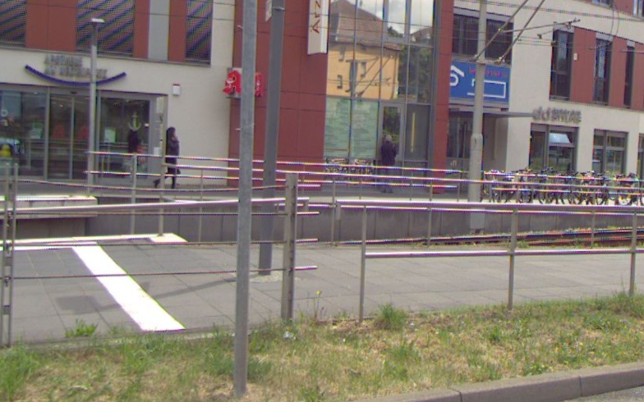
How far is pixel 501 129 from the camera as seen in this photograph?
30.6 m

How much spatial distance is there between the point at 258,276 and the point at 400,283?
4.45 ft

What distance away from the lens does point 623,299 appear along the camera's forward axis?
24.5ft

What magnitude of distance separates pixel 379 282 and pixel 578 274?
8.06 ft

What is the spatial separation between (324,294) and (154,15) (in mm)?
18998

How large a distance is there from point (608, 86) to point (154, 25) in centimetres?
2000

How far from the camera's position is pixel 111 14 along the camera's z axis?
2392 cm

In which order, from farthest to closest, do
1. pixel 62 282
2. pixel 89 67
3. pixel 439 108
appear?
pixel 439 108 → pixel 89 67 → pixel 62 282

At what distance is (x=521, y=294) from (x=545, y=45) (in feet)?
85.4

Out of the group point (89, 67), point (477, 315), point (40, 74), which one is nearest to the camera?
point (477, 315)

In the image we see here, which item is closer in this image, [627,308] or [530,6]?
[627,308]

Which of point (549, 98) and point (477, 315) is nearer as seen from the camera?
point (477, 315)

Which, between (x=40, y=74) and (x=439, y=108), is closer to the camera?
(x=40, y=74)

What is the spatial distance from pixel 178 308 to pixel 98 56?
18.8 metres

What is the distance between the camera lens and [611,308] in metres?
7.25

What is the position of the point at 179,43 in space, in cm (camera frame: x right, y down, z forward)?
(-430, -462, 2475)

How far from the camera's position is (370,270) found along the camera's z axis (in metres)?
8.34

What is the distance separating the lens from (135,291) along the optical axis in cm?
700

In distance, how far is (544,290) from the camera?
7.51 meters

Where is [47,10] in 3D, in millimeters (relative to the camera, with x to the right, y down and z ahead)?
(-7740, -5194, 23181)

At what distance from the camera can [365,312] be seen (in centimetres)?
641

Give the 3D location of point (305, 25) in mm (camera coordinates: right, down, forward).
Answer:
(-493, -5300, 25158)

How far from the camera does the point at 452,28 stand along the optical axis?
2917 cm
